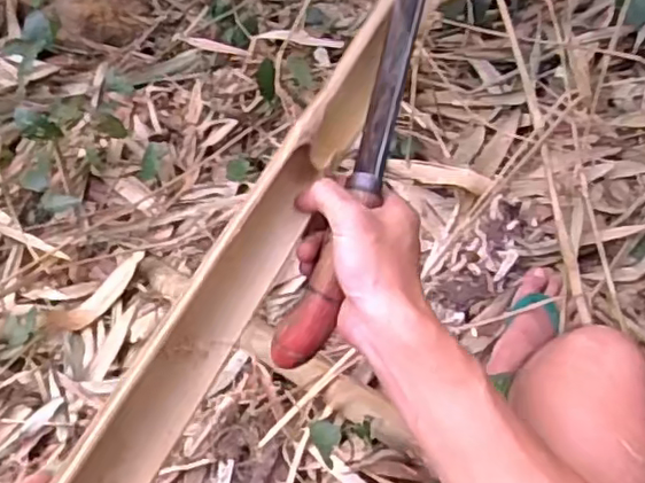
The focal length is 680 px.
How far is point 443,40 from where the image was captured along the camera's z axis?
4.441 ft

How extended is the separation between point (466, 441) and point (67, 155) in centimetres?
109.0

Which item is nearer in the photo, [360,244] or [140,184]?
[360,244]

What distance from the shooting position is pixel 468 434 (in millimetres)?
395

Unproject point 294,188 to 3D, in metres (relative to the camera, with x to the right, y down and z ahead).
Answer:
(-0.019, -0.036, 0.464)

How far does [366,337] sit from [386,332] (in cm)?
1.8

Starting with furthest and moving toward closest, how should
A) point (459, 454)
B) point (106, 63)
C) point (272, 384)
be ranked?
point (106, 63), point (272, 384), point (459, 454)

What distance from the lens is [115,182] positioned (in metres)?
1.270

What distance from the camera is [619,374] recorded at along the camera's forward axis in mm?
448

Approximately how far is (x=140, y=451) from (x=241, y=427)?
555 millimetres

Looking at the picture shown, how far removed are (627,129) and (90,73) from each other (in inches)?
42.44

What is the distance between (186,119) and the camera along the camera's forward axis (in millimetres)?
1348

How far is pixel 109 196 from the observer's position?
4.150 ft

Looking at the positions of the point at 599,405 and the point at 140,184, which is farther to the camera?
the point at 140,184

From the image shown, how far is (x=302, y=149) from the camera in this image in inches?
17.97

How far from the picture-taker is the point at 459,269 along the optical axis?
3.349ft

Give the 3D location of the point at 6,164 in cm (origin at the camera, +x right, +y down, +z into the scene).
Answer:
(-61.9, -15.1, 132.9)

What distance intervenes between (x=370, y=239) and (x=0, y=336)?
90.0cm

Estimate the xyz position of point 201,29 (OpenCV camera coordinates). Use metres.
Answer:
(-0.285, -0.500, 1.583)

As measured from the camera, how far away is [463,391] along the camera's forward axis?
0.400m

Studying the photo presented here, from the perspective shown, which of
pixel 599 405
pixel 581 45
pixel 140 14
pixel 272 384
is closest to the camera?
pixel 599 405

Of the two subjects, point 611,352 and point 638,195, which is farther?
point 638,195

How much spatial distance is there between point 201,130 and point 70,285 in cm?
37.7
